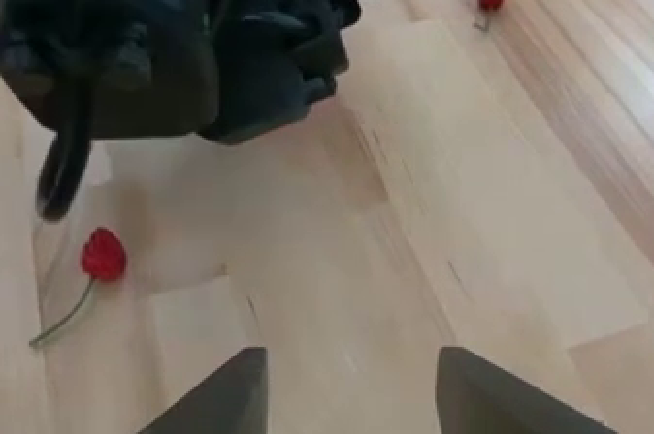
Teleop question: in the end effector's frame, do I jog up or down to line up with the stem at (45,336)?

down

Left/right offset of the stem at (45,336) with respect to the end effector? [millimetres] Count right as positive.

-132

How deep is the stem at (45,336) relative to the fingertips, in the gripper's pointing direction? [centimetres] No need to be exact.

17

